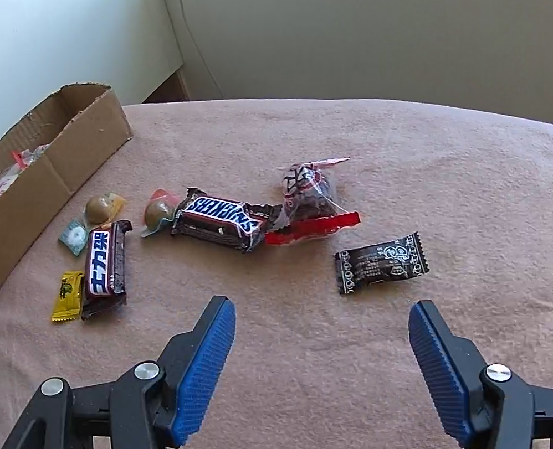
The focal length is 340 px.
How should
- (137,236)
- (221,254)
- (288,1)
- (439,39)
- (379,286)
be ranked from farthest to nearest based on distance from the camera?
(288,1)
(439,39)
(137,236)
(221,254)
(379,286)

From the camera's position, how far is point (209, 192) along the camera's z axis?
0.868ft

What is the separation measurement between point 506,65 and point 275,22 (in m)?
0.497

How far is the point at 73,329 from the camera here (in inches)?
8.03

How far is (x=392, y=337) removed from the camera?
0.163 meters

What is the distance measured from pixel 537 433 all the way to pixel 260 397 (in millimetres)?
131

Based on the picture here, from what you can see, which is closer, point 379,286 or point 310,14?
point 379,286

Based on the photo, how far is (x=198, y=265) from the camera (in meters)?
0.222

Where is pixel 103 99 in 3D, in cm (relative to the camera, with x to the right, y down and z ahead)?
(-17.9, -12.3, 29.9)

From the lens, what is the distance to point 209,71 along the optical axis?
762 millimetres

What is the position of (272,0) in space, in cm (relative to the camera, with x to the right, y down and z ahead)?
(-2.1, -46.5, 60.1)

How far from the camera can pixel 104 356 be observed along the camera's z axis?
187 millimetres

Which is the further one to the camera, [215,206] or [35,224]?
[35,224]

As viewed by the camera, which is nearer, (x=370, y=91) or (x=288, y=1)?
(x=288, y=1)

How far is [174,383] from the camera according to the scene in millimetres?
74

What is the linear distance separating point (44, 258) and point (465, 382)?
32.1cm

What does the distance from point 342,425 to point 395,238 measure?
0.116 meters

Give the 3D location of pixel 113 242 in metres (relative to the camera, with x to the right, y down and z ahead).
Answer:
(-0.119, 0.013, 0.228)

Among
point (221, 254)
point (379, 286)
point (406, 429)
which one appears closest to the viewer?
point (406, 429)

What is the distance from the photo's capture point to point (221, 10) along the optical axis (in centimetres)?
65.0

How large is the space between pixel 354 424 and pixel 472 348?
8.6cm

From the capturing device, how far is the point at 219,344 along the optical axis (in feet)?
0.337

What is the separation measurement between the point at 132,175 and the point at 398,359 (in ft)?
0.893
